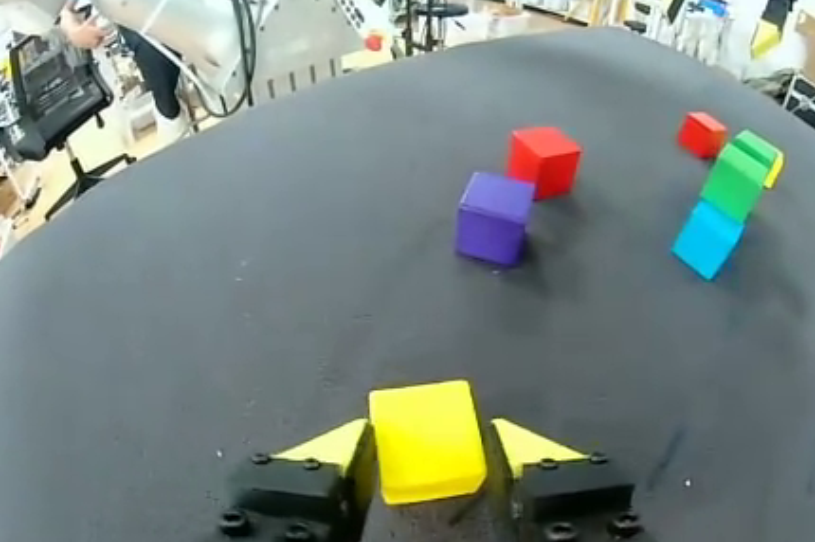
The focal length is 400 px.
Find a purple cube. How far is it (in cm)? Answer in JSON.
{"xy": [493, 213], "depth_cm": 16.7}
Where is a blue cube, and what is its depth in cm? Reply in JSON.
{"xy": [707, 237], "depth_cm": 18.3}
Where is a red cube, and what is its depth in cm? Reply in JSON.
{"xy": [543, 160], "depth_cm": 20.2}
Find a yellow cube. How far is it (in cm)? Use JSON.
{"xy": [425, 425], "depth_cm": 10.5}
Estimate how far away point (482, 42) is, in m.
0.436
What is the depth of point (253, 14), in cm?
45.5
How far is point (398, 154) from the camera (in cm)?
25.0
